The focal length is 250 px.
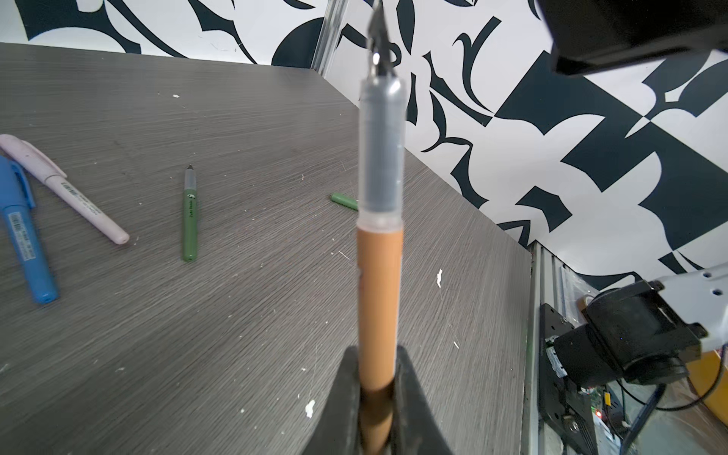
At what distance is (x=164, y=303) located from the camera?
20.5cm

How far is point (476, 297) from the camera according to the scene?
0.393 m

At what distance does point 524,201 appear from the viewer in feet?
2.019

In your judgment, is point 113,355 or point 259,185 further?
point 259,185

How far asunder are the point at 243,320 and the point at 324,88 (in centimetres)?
59.6

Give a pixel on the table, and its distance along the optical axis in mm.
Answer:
(237, 335), 214 mm

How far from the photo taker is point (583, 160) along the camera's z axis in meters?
0.531

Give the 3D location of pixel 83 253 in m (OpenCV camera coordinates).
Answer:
(-0.229, 0.026, 0.202)

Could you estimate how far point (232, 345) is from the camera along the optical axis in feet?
0.682

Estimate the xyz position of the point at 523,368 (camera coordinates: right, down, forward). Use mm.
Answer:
(204, 188, 341)

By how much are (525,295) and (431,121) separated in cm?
43.6

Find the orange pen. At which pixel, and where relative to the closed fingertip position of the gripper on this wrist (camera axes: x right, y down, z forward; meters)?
[379, 291], offset (0.002, -0.033, -0.031)

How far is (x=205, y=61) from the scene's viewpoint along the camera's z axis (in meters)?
0.479

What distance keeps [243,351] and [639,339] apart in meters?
0.393

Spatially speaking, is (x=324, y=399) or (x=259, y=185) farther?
(x=259, y=185)

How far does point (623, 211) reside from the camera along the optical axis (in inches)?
20.77

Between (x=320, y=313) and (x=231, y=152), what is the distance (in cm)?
24.6

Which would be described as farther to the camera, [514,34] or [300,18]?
[300,18]

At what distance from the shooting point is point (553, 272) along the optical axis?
0.561 metres
